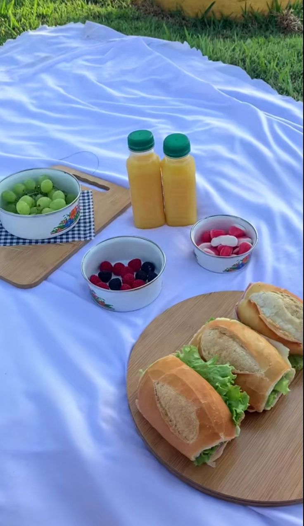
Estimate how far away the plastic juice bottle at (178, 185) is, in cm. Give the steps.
Opposite edges: (176, 132), (181, 226)
True size: about 15.0 cm
Size in pixels = sqrt((181 - 176)^2 + (226 - 132)^2) = 94 px
Focal length: about 510 px
Depth = focal length * true size / size in pixels = 510 * 15.0 / 94 = 81.4 cm
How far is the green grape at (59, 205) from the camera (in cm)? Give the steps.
Opposite edges: (49, 204), (66, 204)
True size: about 2.7 cm
Size in pixels = 66 - 49 = 17 px
Depth = focal length * true size / size in pixels = 510 * 2.7 / 17 = 81.0 cm
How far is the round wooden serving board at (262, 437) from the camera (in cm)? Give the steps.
Opposite edges: (219, 291), (219, 499)
True size: about 21.9 cm
Size in pixels = 499 - 291 = 208 px
Depth = focal length * true size / size in pixels = 510 * 21.9 / 208 = 53.7 cm
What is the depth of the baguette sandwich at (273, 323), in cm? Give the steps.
Opposite edges: (237, 304), (302, 360)
True size: about 10.0 cm
Size in pixels = sqrt((302 - 237)^2 + (360 - 304)^2) = 86 px
Depth = focal length * true size / size in pixels = 510 * 10.0 / 86 = 59.3 cm
